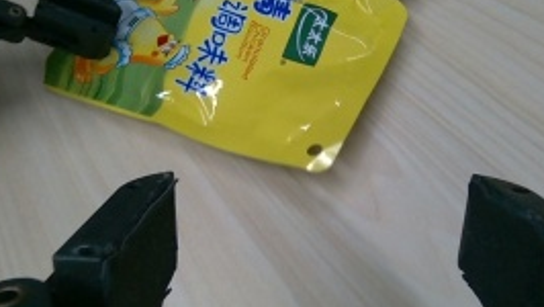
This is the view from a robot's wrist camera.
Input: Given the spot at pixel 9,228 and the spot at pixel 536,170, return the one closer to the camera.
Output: The spot at pixel 536,170.
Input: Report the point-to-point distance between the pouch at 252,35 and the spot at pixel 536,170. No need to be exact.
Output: Approximately 0.15 meters.
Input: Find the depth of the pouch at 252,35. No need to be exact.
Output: Approximately 0.24 meters.
